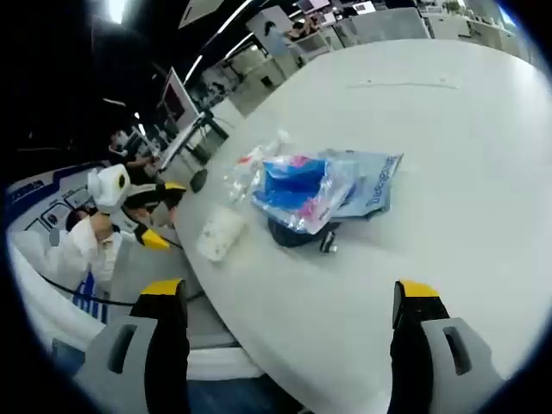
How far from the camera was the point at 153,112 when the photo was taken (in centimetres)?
334.9

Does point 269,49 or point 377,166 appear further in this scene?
point 269,49

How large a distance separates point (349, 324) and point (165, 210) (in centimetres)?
185.5

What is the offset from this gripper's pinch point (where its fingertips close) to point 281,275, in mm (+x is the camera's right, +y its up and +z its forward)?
(-17, -37, 86)

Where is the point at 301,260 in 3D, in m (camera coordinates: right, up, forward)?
(0.019, -0.071, 0.212)

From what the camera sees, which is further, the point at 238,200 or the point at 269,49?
the point at 269,49

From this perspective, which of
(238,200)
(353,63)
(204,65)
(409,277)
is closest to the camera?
(409,277)

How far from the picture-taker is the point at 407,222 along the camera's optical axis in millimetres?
162

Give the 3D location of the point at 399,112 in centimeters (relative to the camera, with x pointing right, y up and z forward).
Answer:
(20.2, 15.8, 25.1)

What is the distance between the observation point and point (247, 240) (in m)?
0.284

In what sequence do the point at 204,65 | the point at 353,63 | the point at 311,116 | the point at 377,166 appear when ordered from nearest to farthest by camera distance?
the point at 377,166 → the point at 311,116 → the point at 353,63 → the point at 204,65

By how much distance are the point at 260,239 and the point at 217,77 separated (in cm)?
532.1

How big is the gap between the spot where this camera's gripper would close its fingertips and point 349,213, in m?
0.077

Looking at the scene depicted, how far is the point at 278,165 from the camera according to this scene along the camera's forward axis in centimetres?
25.9

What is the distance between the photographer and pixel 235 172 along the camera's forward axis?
1.099 ft

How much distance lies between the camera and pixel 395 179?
0.649 feet

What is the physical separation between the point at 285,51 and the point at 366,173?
3.740m

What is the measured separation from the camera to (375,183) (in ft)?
0.575

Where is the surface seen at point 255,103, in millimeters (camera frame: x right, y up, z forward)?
(-727, 2364, 3896)

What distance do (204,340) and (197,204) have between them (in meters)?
0.373

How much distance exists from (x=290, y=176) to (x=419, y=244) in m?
0.163

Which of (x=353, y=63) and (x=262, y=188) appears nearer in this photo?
(x=262, y=188)

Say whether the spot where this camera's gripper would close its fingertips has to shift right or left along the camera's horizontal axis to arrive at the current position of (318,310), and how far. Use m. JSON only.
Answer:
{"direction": "right", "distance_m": 0.023}

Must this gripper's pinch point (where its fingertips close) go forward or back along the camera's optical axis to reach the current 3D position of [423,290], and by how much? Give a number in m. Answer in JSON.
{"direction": "back", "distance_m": 0.057}

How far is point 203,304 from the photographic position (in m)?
0.261

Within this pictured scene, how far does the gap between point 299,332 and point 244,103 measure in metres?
5.155

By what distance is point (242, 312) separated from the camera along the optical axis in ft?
0.685
